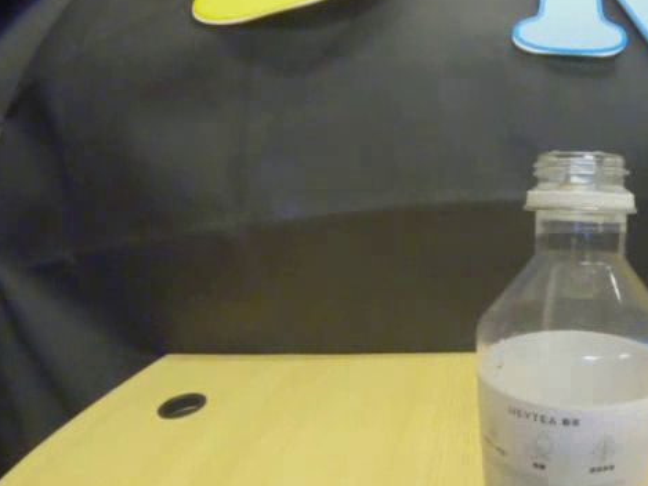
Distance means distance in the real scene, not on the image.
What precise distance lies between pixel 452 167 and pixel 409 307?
177 mm

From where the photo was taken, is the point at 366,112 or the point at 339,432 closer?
the point at 339,432

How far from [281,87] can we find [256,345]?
0.355 m

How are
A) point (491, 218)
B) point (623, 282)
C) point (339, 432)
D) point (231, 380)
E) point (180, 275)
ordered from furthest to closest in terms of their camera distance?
1. point (180, 275)
2. point (231, 380)
3. point (491, 218)
4. point (339, 432)
5. point (623, 282)

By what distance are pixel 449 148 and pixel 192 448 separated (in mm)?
405

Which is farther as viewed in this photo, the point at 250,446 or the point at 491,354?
the point at 250,446

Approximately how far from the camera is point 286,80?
494mm

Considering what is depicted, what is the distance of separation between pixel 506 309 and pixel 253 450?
303 millimetres

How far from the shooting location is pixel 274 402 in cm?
42.5

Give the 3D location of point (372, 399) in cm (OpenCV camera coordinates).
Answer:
(4.0, 16.6, 39.3)

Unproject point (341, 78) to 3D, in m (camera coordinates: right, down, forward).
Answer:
(0.000, -0.207, 0.470)

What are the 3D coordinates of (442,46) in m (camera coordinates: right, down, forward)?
(0.097, -0.243, 0.426)

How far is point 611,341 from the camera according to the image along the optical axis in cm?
8.8

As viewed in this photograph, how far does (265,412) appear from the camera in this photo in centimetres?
40.6

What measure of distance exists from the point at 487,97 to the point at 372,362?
0.351 metres

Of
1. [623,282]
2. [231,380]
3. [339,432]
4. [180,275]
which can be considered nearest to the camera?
[623,282]

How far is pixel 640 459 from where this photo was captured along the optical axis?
83 millimetres

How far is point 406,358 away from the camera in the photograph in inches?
19.09

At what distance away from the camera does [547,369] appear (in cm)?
9.4

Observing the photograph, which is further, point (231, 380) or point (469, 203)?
point (231, 380)

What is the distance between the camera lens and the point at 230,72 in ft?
1.709

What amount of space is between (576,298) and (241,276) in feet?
1.589

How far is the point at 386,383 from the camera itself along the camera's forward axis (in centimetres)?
42.6
